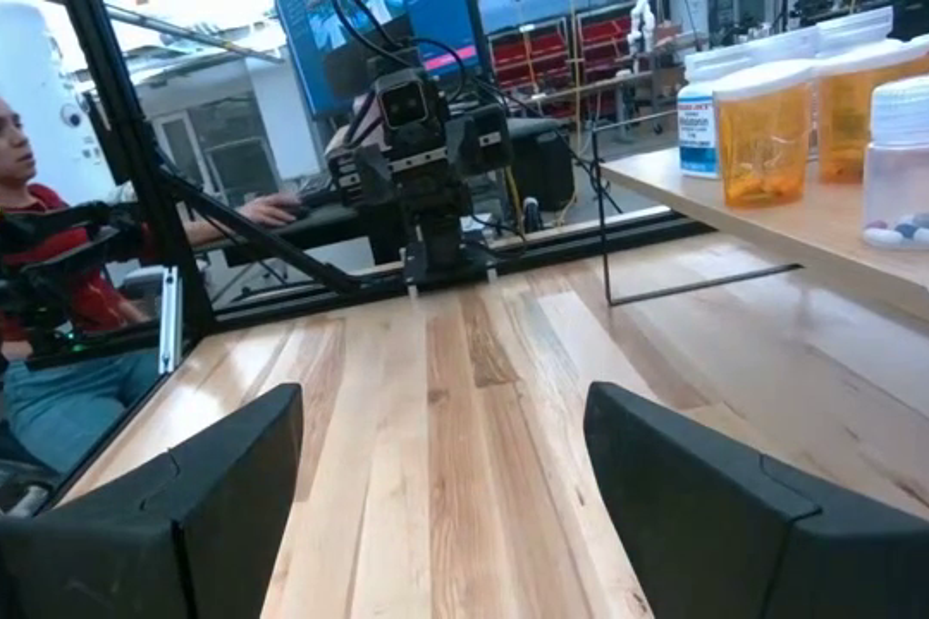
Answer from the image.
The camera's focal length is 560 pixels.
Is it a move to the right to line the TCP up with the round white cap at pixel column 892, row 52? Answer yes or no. yes
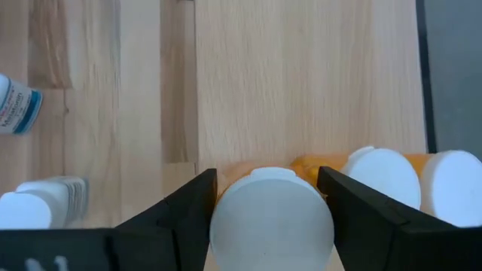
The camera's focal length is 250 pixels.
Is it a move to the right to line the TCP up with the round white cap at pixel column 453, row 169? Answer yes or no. yes
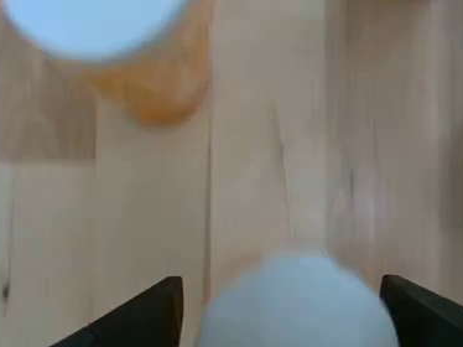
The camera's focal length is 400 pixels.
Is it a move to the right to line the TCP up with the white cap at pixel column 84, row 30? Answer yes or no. no
